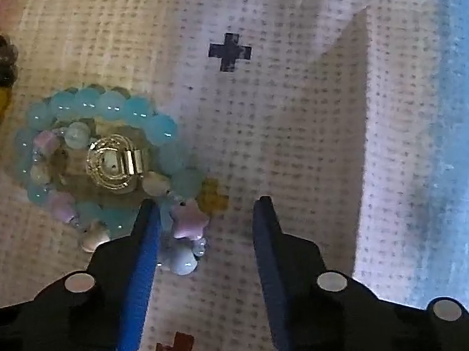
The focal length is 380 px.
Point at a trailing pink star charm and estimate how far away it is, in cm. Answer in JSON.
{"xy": [190, 223], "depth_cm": 12.0}
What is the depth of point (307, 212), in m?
0.123
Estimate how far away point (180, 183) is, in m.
0.132
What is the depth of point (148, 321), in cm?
12.1
